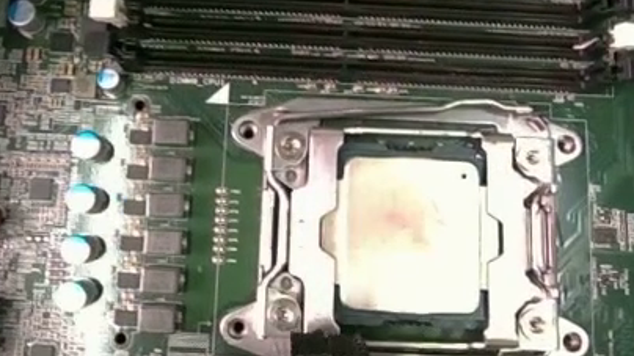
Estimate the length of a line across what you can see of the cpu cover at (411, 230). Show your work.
Actual size ≈ 8.2 cm
Edge pixels: (260, 229), (554, 232)
Size in the image = √((554 − 260)² + (232 − 229)²) = 294 px
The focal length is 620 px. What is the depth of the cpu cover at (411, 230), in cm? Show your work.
Depth = focal length × actual size ÷ size in the image = 620 × 8.2 ÷ 294 = 17.3 cm
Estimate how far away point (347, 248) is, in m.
0.171
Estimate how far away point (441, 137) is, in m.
0.180
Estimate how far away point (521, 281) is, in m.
0.170
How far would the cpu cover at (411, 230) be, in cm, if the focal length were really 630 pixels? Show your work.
Depth = focal length × actual size ÷ size in the image = 630 × 8.2 ÷ 294 = 17.6 cm
